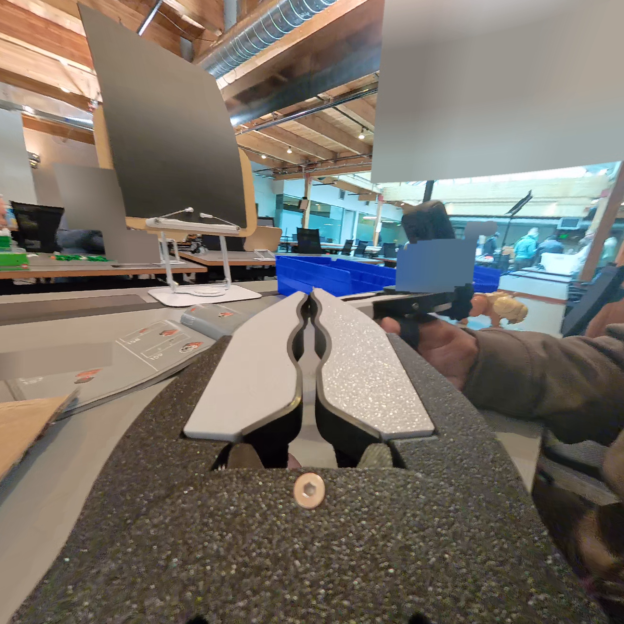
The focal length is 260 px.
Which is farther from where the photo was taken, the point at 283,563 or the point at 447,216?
the point at 447,216

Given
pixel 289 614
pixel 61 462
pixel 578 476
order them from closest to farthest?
pixel 289 614 < pixel 61 462 < pixel 578 476

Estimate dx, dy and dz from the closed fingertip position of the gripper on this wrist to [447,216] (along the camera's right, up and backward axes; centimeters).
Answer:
(12.9, 8.2, -10.6)

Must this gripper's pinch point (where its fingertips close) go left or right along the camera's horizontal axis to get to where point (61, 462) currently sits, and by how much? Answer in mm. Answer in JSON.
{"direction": "left", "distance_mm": 169}

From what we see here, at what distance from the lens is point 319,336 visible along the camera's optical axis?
10.0 centimetres

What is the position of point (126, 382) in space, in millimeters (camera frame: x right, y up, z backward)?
(-186, -71, -262)

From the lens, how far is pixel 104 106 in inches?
19.61

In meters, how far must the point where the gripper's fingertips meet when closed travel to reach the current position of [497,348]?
0.210

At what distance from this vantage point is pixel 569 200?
481.0 centimetres

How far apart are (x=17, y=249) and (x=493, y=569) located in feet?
6.798

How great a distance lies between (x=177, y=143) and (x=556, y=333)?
42.17 inches

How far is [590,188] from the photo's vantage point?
15.171ft

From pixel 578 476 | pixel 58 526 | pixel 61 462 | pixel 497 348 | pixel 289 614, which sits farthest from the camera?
pixel 578 476

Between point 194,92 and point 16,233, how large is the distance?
3568 millimetres

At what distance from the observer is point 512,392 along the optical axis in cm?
25.4

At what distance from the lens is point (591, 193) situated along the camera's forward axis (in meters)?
4.626

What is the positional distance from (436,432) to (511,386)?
0.821 feet

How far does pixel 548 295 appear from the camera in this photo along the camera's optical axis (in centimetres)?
152.7

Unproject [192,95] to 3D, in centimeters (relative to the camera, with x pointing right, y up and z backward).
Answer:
(-29.3, 52.8, -64.0)

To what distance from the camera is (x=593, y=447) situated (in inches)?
15.46

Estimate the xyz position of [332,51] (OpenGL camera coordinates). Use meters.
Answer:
(0.203, 2.520, -2.536)

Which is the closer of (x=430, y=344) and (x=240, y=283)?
(x=430, y=344)

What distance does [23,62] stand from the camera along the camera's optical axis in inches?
165.27

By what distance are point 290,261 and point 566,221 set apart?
6.563 metres

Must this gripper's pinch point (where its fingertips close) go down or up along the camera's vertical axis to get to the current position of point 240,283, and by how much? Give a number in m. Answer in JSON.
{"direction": "up", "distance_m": 0.079}

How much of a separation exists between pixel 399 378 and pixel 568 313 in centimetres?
147.5
